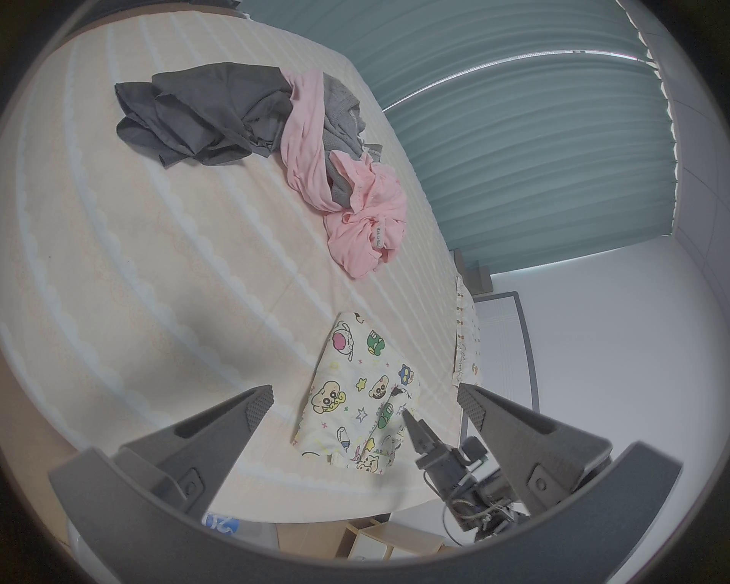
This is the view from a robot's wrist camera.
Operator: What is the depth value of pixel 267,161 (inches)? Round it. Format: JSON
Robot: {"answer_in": 10}
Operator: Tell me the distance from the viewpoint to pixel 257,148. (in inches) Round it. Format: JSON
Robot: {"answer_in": 9}
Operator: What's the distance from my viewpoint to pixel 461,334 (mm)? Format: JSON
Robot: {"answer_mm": 1017}
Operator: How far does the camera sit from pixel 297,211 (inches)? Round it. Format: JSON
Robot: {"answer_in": 12}
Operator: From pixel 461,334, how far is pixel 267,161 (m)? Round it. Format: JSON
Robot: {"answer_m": 1.12}
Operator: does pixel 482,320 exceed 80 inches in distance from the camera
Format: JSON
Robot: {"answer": false}
